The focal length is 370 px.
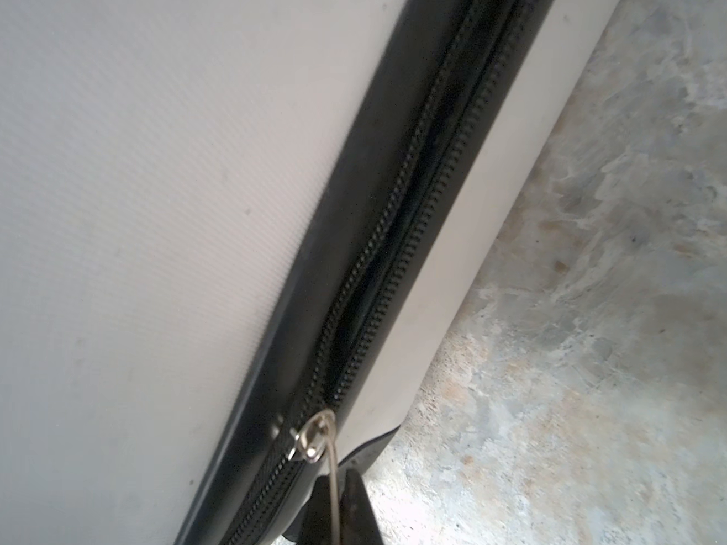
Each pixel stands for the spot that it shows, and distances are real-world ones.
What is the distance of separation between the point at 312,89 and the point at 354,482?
0.246 feet

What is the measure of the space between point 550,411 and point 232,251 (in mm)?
158

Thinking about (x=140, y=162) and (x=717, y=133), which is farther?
(x=717, y=133)

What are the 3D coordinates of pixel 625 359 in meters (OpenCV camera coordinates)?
(0.102, 0.033, 0.157)

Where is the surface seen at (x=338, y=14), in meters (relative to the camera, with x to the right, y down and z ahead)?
(-0.004, -0.037, 0.057)

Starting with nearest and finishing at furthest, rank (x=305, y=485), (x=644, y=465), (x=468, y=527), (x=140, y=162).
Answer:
(x=140, y=162) < (x=305, y=485) < (x=644, y=465) < (x=468, y=527)

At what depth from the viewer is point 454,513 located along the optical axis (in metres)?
0.182

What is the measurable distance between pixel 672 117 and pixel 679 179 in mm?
24

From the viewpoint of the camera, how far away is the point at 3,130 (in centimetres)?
3.9

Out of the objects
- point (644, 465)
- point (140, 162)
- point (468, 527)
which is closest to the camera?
point (140, 162)

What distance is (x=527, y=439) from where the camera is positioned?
0.170m

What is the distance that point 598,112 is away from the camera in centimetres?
17.2

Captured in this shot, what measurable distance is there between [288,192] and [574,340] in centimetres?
14.9

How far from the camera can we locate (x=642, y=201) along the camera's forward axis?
0.161 m

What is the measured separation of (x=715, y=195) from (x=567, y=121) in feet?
0.194

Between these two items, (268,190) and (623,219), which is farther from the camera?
(623,219)

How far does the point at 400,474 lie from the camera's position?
7.77 inches

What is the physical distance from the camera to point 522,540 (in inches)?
6.54

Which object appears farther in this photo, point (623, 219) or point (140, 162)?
point (623, 219)

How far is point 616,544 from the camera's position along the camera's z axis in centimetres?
15.1

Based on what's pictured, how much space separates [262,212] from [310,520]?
0.055 metres

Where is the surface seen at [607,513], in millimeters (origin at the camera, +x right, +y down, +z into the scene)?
(94, 88, 153)

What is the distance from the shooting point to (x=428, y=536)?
186mm
